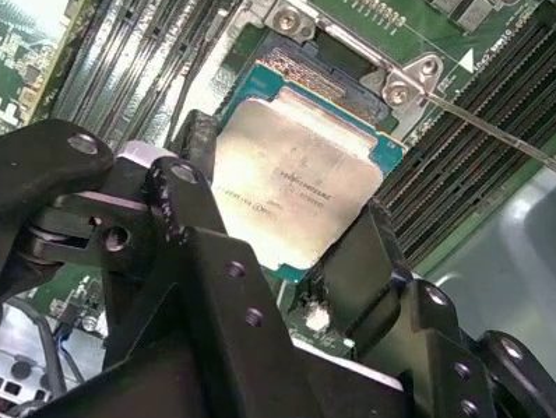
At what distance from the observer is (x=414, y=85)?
195mm

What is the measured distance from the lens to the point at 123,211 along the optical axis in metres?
0.102

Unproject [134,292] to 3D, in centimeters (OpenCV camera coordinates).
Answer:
(-2.8, 1.6, 10.6)

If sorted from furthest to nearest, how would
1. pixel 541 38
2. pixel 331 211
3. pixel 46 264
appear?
1. pixel 541 38
2. pixel 331 211
3. pixel 46 264

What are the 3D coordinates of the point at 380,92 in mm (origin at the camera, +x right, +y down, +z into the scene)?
(36, -41, 198)

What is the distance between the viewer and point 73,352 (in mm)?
294

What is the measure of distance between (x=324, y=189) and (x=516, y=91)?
9.6cm

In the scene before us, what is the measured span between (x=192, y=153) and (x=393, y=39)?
9.8cm

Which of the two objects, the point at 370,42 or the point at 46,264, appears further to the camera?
the point at 370,42

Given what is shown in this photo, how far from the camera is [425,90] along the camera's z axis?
0.198 m

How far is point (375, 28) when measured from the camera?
0.189 m

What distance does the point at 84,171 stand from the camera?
0.319 ft

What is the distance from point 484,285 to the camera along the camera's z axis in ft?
0.720

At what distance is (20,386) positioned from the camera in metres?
0.297

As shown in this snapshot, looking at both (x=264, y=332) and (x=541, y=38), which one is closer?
(x=264, y=332)

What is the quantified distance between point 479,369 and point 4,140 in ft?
0.302

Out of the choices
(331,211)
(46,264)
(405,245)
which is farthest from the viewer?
(405,245)

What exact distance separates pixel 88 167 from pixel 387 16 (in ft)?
0.412

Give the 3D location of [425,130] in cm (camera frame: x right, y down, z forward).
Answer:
(5.5, -2.9, 21.0)

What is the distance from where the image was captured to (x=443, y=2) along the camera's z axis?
178mm

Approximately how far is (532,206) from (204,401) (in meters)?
0.189

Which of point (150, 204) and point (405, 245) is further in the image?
point (405, 245)

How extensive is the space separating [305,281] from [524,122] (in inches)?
4.18
